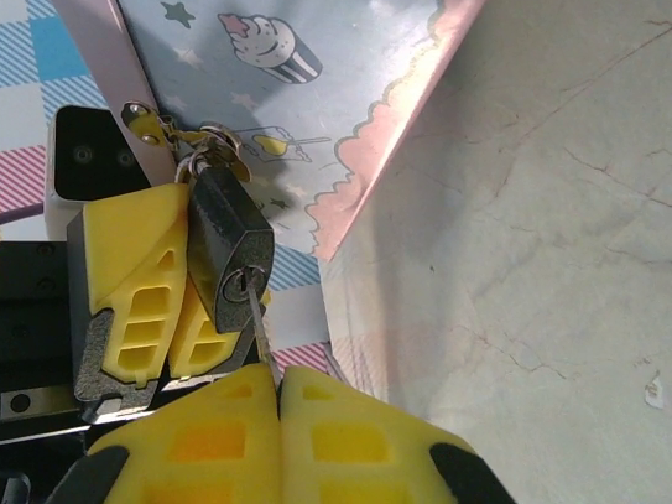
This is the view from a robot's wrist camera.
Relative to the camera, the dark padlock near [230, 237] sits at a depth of 108 millimetres.
